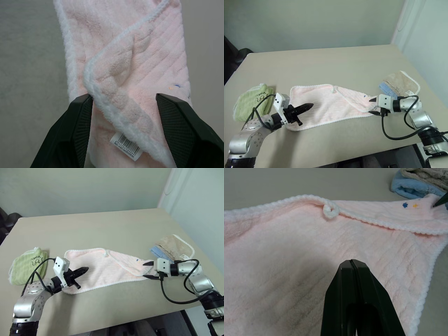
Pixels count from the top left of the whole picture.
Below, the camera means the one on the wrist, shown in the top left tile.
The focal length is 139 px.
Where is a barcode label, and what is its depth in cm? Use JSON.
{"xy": [125, 144], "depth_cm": 9.0}
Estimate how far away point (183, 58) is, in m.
0.16
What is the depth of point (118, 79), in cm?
10.4
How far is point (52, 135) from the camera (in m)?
0.06
